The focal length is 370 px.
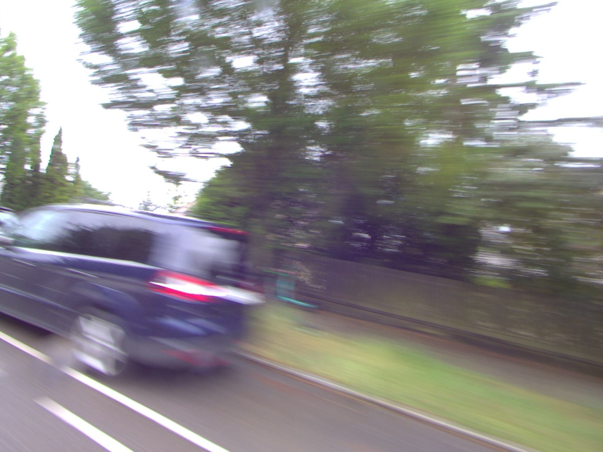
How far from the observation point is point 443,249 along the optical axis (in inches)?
337

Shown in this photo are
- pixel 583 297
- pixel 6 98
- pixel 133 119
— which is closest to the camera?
pixel 133 119

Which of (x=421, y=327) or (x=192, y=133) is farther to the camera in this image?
(x=421, y=327)

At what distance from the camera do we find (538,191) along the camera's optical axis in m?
6.47

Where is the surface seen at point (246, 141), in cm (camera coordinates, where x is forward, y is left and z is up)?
(607, 91, 133)

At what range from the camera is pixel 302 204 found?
12690 millimetres

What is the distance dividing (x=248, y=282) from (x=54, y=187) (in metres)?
15.5

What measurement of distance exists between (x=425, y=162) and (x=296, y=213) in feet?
15.4

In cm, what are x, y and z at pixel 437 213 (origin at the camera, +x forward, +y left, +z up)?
(841, -299, 26)

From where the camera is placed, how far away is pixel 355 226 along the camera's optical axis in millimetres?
10534

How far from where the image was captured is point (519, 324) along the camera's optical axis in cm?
905

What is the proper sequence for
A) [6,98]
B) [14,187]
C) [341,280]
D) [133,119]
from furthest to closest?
[14,187] > [6,98] > [341,280] > [133,119]

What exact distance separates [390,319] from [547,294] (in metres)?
3.19

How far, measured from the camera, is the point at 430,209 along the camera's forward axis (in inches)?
350

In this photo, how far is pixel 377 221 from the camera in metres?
9.12

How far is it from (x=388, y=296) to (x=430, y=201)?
2.38m

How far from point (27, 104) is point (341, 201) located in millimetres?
12581

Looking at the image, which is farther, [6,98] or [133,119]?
[6,98]

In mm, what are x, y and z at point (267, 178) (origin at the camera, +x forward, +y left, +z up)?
(6029, 560, 741)

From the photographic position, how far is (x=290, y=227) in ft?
44.3

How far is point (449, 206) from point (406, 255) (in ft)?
9.57

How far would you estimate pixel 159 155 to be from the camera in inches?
282

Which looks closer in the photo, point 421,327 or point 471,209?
point 471,209
